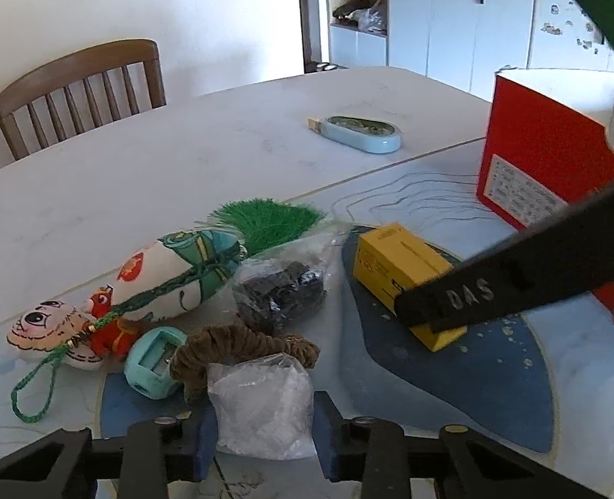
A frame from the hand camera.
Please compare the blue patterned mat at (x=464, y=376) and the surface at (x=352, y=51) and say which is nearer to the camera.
the blue patterned mat at (x=464, y=376)
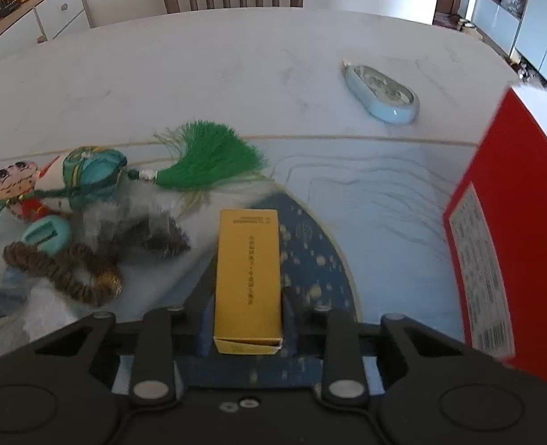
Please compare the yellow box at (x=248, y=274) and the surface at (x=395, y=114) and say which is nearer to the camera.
the yellow box at (x=248, y=274)
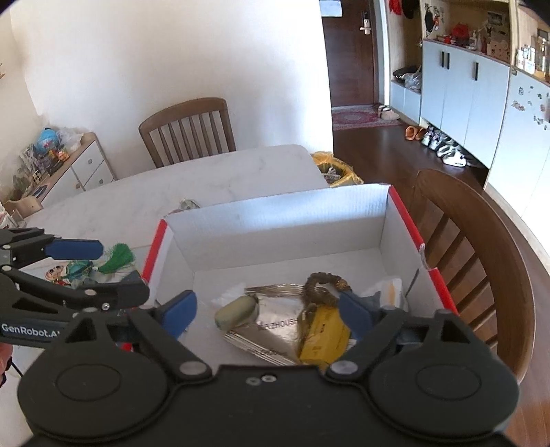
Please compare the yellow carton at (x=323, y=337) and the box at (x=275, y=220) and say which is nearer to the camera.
the yellow carton
